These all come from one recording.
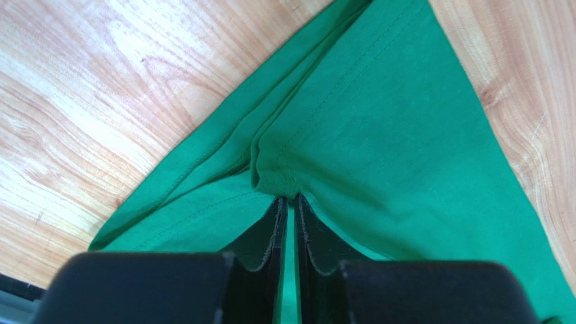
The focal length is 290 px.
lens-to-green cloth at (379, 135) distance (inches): 6.9
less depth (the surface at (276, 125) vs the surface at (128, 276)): surface at (128, 276)
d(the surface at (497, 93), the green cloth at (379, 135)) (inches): 3.1
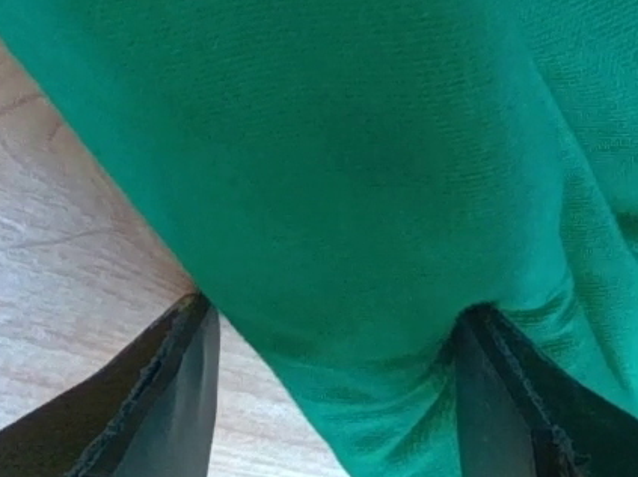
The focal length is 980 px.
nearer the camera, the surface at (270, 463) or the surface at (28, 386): surface at (28, 386)
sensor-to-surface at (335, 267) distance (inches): 5.5
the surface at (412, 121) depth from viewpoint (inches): 5.1
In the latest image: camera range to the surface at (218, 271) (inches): 5.5
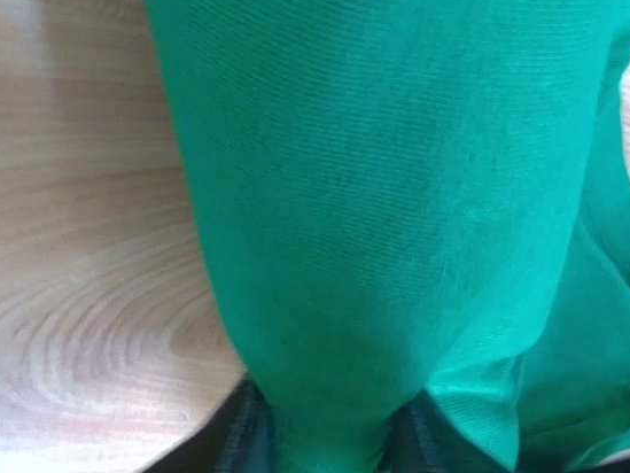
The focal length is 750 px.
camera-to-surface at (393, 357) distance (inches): 4.8
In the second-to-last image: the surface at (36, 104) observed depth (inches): 4.8
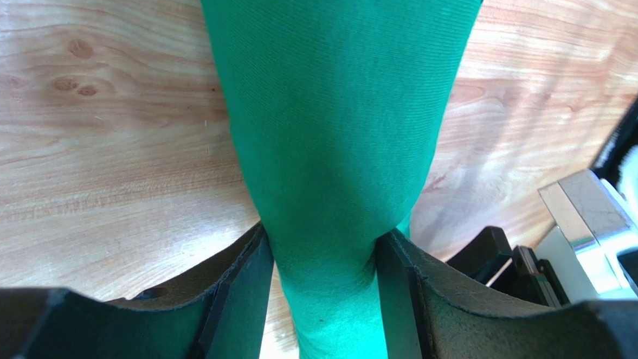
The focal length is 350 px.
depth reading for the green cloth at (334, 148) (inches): 4.2
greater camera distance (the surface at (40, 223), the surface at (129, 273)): surface at (129, 273)
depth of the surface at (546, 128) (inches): 10.8
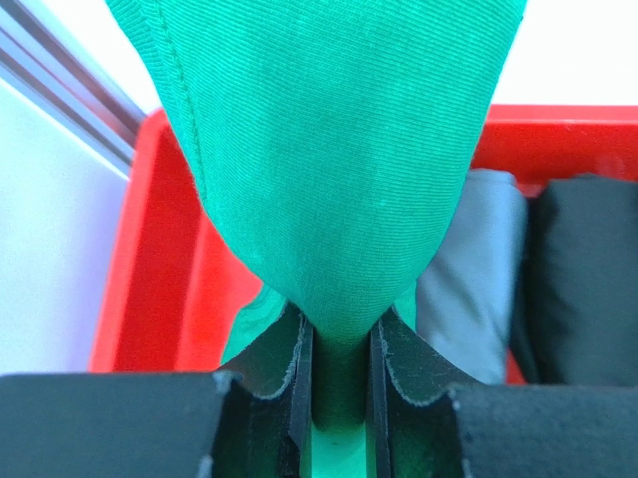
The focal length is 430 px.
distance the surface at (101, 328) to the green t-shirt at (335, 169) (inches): 9.2
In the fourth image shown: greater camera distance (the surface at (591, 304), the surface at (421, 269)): surface at (421, 269)
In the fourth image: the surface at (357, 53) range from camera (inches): 3.7
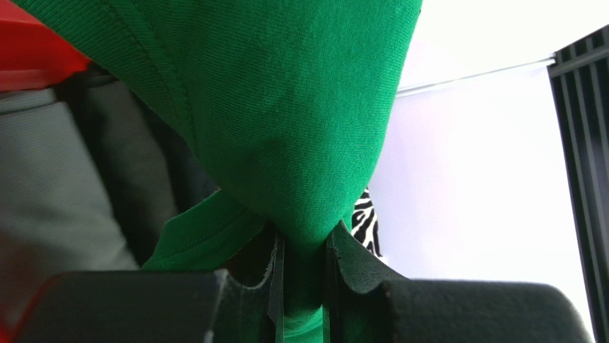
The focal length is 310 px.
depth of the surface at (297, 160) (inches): 3.7
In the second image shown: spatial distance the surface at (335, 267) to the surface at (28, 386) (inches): 2.2
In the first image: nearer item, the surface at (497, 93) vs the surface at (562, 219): surface at (497, 93)
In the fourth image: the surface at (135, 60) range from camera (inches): 4.1
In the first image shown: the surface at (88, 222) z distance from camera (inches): 6.7
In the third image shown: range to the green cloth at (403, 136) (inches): 4.2
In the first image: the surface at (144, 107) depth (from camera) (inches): 5.6
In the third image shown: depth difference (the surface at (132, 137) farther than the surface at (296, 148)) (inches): 1.0
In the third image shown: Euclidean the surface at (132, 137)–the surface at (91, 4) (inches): 0.9
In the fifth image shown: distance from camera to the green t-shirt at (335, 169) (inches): 3.1
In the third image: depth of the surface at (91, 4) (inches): 4.6
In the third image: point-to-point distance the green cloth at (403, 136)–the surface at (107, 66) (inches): 2.0
